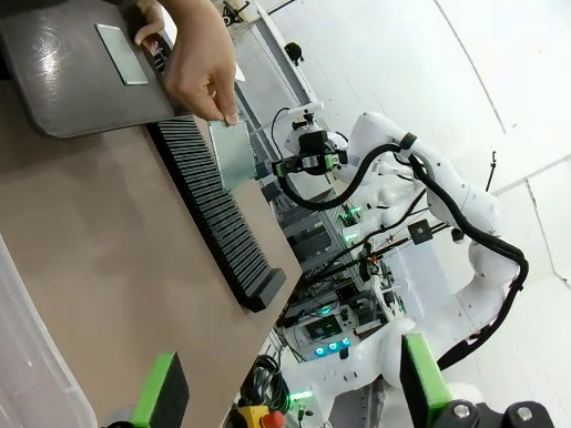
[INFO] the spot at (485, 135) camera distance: 3.92 m
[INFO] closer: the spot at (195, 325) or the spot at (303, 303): the spot at (195, 325)
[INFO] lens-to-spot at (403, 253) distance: 2.62 m
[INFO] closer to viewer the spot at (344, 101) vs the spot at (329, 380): the spot at (329, 380)
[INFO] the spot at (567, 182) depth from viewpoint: 3.76 m
